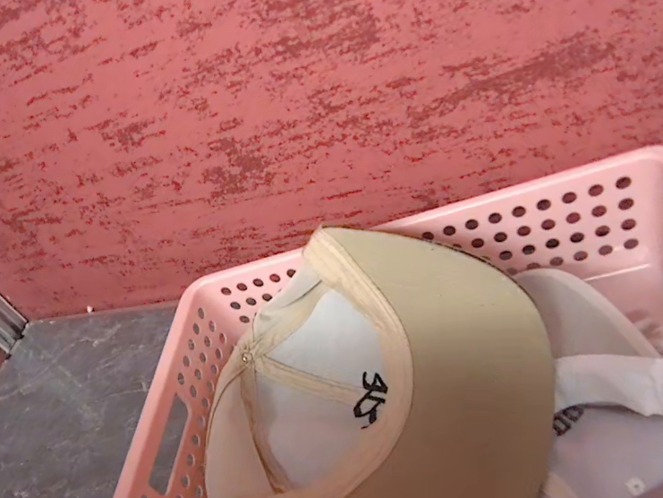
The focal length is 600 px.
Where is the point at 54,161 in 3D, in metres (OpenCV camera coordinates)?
(-0.259, -0.073, 0.551)

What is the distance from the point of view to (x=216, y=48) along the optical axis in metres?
0.436

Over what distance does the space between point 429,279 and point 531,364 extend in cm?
7.0

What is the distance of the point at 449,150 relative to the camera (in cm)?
45.3

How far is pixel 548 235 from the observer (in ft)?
1.330

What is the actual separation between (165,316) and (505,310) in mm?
379

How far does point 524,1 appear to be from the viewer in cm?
37.5

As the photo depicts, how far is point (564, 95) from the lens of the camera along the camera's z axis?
16.05 inches

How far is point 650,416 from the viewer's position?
308mm

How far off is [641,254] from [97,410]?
0.466 meters

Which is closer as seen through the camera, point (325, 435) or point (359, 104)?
point (325, 435)

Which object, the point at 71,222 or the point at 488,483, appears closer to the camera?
the point at 488,483

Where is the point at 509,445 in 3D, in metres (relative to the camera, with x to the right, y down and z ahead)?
(0.096, 0.101, 0.329)

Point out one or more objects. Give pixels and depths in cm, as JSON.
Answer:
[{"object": "beige-and-white cap", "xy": [420, 424], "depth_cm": 34.7}]

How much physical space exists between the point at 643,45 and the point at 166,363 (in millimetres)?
352

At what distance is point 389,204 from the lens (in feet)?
1.637

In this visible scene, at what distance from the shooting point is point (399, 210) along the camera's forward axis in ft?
1.642

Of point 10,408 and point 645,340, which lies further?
point 10,408
